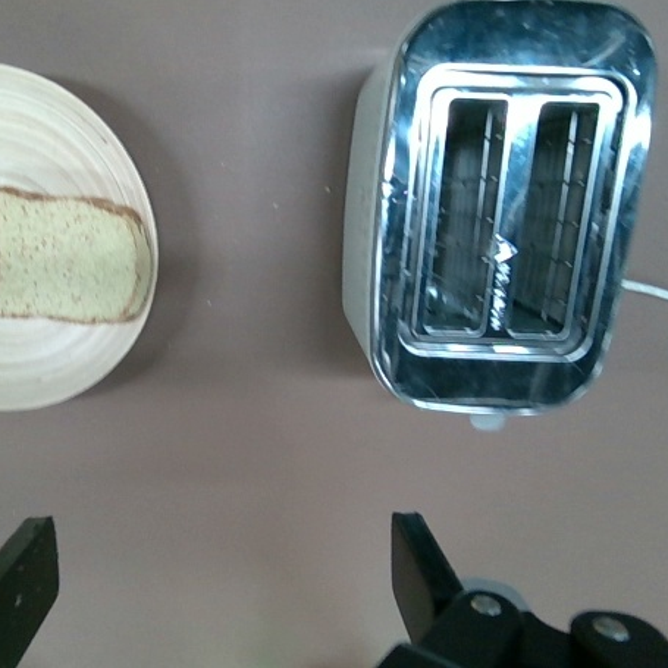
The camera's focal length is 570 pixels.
Question: Which direction, right or left, must x grow across the image so that the toaster at [501, 125] gets a smaller x than the bread at [74, 256]?
Answer: left

Question: Reading this image like a line of Arabic text, which would you reach first, the bread at [74, 256] or the toaster at [501, 125]?
Answer: the toaster

Question: Is it correct to say that the toaster at [501, 125] sits farther from the camera than the bread at [74, 256]?
Answer: no

Question: If the picture were flipped upside down, would the bread at [74, 256] be below the toaster at [501, 125]?
Answer: no

Question: Using a camera frame where z increases straight out from the lens, is the z value of the bread at [74, 256] smaller than that of the toaster at [501, 125]?
Answer: no

